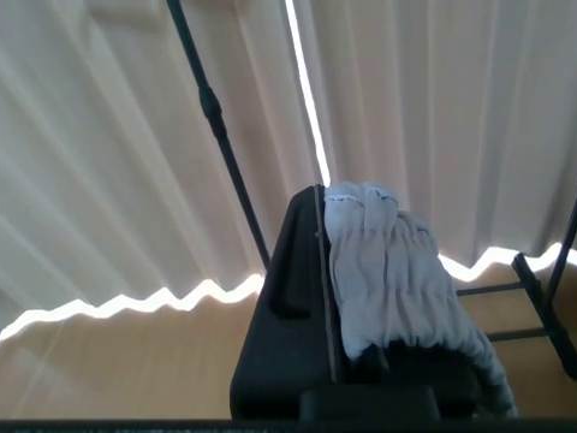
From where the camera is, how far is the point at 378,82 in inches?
34.81

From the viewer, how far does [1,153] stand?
1.079 meters

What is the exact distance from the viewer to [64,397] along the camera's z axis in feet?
4.357

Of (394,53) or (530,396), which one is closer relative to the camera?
(394,53)

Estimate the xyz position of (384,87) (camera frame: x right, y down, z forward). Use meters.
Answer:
(0.218, -0.293, 0.885)

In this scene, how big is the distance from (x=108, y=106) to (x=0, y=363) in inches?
45.41

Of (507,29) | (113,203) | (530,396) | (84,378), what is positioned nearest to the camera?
(507,29)

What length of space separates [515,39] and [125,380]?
57.48 inches

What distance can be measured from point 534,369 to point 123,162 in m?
1.250

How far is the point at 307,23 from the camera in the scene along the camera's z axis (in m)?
0.778

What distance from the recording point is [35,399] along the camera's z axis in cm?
134.7

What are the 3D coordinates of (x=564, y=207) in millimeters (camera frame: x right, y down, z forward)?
(802, -26, 1109)

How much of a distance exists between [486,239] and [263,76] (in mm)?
857

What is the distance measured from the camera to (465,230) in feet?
3.834

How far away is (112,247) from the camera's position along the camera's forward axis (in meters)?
1.326

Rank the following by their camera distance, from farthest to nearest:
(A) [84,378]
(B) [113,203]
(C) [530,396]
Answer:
(A) [84,378]
(B) [113,203]
(C) [530,396]

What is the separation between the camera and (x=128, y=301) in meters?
1.538

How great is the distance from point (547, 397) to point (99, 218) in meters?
1.351

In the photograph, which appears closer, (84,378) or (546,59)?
(546,59)

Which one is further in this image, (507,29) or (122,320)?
(122,320)

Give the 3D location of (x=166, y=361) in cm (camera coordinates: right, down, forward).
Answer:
(-40.5, 48.5, 133.4)

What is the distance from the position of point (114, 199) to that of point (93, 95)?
12.52 inches

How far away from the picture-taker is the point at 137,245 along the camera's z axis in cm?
129.3
